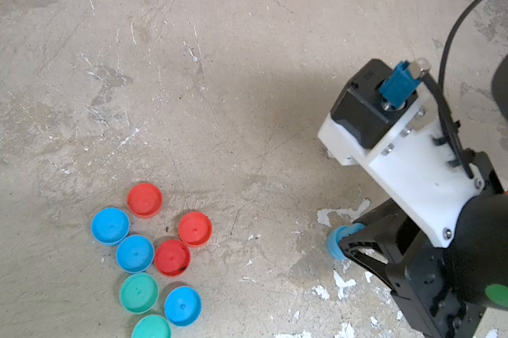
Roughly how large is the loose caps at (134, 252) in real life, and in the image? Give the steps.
Physical size ≈ 2.6 cm
Endpoints: (122, 240), (148, 266)
Apparent size = √((148 - 122)² + (266 - 240)²) = 37 px
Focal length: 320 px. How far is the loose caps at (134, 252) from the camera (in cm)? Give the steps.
Depth = focal length × physical size / apparent size = 320 × 2.6 / 37 = 22.5 cm
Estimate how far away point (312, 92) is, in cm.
35.1
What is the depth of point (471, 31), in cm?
47.7
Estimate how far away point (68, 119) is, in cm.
26.8
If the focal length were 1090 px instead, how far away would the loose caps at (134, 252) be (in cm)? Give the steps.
Depth = focal length × physical size / apparent size = 1090 × 2.6 / 37 = 76.6 cm
